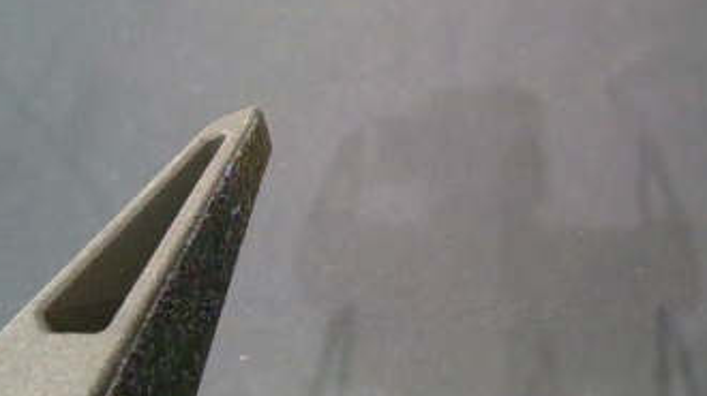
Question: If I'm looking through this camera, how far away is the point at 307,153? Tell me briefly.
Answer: Depth: 0.26 m.

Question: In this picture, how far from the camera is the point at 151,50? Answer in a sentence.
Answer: The depth is 0.28 m.

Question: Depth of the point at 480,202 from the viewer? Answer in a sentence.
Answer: The depth is 0.24 m.

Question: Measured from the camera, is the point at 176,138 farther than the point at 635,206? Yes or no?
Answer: Yes

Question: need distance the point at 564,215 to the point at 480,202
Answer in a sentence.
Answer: They're about 0.03 m apart.

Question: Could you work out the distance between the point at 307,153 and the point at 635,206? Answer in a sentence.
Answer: It's about 0.12 m.

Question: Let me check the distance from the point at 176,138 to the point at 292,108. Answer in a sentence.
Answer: They're about 0.04 m apart.

